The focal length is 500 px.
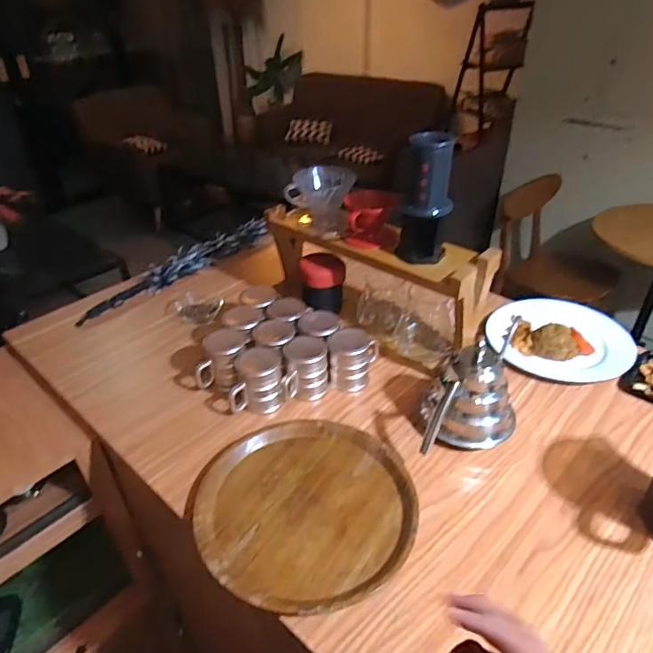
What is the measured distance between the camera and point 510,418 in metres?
0.78

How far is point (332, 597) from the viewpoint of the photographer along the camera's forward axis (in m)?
0.57

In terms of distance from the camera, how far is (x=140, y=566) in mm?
1013

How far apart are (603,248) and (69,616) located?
7.264 feet

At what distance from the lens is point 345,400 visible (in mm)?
853

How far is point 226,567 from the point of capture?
1.942ft

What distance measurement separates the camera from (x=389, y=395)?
87.9cm

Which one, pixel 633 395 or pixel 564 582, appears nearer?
pixel 564 582

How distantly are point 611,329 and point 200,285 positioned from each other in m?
0.86

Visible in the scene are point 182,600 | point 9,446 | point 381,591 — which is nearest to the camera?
point 381,591

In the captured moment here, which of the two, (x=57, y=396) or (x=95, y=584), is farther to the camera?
(x=95, y=584)

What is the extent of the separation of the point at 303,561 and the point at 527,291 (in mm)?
1864

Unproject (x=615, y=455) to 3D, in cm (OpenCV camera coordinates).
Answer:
(41.9, 18.7, 73.7)

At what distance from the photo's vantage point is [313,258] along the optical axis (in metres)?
1.00

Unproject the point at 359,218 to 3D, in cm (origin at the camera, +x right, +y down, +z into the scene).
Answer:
(5.7, -18.5, 87.7)

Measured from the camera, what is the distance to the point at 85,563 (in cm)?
110.0

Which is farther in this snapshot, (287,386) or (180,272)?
(180,272)

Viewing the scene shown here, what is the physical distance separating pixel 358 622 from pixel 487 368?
1.246 ft

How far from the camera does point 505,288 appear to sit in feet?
7.39

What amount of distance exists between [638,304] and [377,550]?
2016 mm

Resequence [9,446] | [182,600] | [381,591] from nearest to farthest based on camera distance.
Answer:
[381,591]
[9,446]
[182,600]

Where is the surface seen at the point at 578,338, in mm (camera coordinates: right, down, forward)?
(458, 22, 931)

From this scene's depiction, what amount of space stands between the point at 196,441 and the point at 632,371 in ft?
2.45
